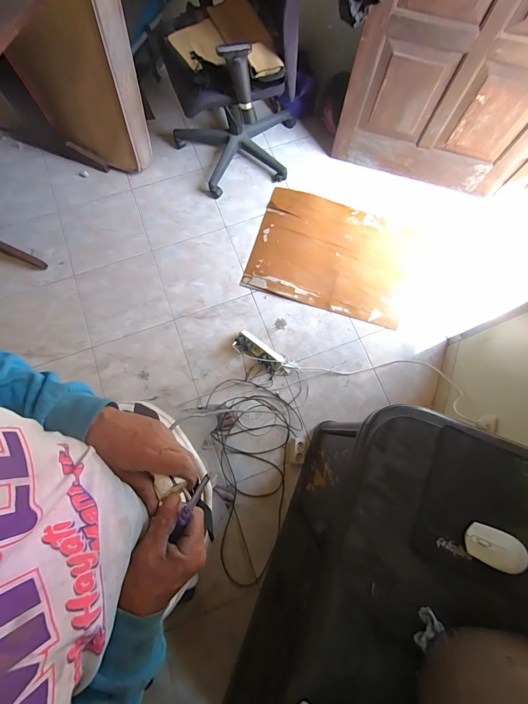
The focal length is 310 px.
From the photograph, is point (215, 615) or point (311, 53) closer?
point (215, 615)

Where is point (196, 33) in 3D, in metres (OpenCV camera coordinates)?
(-0.291, -1.375, 1.331)

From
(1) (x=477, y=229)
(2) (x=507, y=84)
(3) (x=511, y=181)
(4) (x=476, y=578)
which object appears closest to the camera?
(4) (x=476, y=578)

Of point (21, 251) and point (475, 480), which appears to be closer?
point (475, 480)

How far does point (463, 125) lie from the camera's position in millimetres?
1401

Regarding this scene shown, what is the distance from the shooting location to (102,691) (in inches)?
10.69

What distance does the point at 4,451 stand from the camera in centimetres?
22.5

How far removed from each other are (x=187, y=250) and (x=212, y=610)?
1.633 m

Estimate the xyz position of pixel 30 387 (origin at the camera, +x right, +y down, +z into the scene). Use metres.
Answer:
(-0.264, 0.041, 0.349)

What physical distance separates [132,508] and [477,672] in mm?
538

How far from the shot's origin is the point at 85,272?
5.123 feet

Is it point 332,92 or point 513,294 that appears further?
point 513,294

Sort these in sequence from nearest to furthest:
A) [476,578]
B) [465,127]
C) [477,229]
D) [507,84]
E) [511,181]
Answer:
[476,578] → [507,84] → [465,127] → [511,181] → [477,229]

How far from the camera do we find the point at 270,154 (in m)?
1.699

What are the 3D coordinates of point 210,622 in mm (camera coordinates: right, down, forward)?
(-212, 1085, 1235)

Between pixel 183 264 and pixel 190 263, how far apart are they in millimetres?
35

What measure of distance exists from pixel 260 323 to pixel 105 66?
1370 millimetres

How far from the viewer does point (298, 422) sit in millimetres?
1383

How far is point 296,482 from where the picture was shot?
4.286 feet

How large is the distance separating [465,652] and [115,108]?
2244mm

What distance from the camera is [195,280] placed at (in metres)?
1.567

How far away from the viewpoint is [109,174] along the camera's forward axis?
1.691 metres

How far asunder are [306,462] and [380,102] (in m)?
1.650
